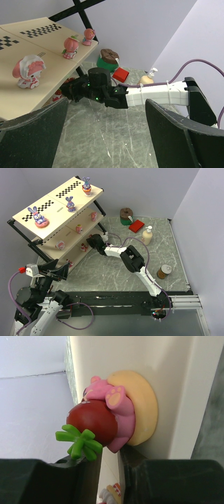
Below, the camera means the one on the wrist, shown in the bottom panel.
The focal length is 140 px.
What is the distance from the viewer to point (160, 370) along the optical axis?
81 millimetres

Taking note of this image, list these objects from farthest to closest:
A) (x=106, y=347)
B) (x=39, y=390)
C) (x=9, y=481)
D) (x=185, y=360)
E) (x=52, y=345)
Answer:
(x=39, y=390)
(x=52, y=345)
(x=106, y=347)
(x=185, y=360)
(x=9, y=481)

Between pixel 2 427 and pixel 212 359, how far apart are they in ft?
1.822

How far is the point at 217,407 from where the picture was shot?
0.268ft

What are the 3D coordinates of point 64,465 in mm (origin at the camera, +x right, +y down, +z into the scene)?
(-21, 21, 63)

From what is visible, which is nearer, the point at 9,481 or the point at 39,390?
the point at 9,481

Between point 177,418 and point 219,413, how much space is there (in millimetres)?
28

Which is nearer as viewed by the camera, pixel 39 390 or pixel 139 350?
pixel 139 350

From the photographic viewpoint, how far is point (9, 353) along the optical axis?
16.39 inches

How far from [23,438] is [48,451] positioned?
0.088m

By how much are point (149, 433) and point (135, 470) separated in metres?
0.056

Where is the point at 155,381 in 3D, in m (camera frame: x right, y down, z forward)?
(0.027, -0.024, 0.086)

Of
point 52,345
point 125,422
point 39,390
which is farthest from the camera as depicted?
point 39,390

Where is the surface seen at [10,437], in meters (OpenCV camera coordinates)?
(-0.325, 0.057, 0.448)

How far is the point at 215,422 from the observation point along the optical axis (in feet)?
0.278

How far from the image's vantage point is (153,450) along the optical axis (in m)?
0.104

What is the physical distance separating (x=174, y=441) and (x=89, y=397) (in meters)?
0.063

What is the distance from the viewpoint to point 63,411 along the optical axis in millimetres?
519

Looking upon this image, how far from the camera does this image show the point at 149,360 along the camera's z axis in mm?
87

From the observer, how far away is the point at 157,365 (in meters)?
0.082

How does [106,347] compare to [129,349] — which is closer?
[129,349]

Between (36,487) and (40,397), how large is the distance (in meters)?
0.533

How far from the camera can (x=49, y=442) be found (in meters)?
0.484
